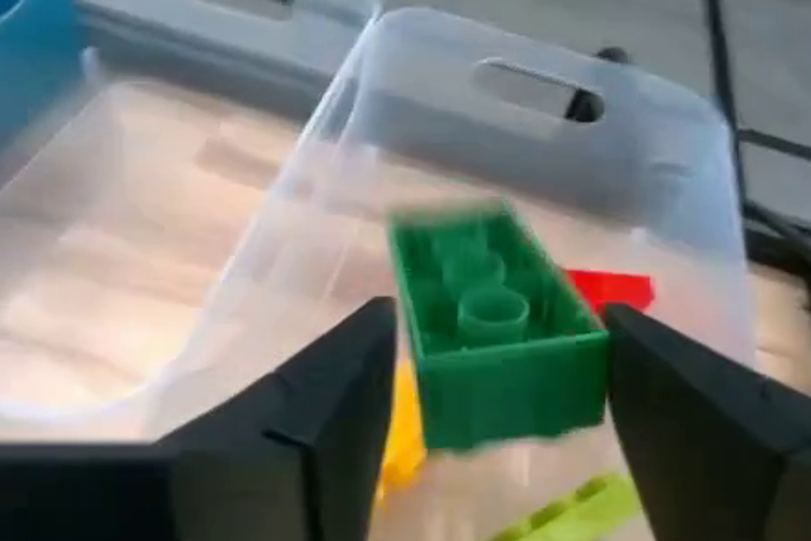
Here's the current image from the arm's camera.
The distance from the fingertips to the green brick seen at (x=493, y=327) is 1.1 cm.
